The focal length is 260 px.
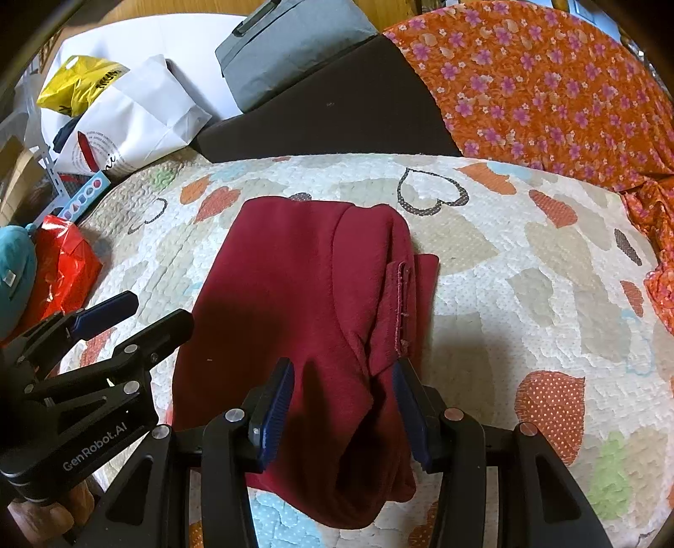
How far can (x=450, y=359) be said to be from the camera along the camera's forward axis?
0.192 metres

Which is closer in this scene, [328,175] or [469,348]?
[469,348]

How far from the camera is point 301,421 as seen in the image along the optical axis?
4.81 inches

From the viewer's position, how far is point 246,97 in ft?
1.405

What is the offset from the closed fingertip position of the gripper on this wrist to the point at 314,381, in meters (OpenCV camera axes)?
(-0.014, 0.009, 0.008)

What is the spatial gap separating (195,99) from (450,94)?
2.339 feet

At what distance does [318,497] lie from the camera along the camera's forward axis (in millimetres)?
93

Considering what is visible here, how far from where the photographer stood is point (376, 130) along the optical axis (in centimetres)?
41.9

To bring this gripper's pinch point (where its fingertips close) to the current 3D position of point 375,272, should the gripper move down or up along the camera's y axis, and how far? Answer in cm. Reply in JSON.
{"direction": "up", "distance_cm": 5.4}

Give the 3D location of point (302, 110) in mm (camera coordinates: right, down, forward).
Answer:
(-74, -385, 426)

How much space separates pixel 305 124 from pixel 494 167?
382 mm

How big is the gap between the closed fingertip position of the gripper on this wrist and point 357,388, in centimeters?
1.4

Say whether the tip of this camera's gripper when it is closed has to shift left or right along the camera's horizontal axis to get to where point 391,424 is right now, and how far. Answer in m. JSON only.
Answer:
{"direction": "right", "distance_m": 0.026}

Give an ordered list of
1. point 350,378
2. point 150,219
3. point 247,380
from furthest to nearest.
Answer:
point 150,219, point 247,380, point 350,378

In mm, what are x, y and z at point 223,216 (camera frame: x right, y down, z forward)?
(-186, -133, 377)

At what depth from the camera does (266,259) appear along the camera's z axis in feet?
0.694

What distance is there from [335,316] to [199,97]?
2.743 ft

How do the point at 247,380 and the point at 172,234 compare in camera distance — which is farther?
the point at 172,234

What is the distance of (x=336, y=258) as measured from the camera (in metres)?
0.194

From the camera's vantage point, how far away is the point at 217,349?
0.171 m

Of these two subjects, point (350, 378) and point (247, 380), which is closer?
point (350, 378)

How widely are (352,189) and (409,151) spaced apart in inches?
7.32

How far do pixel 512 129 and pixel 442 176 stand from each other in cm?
20.2

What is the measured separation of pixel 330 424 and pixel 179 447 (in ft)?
0.248

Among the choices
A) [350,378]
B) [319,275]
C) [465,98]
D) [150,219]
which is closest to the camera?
[350,378]

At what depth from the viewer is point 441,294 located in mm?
230

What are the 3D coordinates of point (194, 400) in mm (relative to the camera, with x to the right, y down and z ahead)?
(-100, 70, 151)
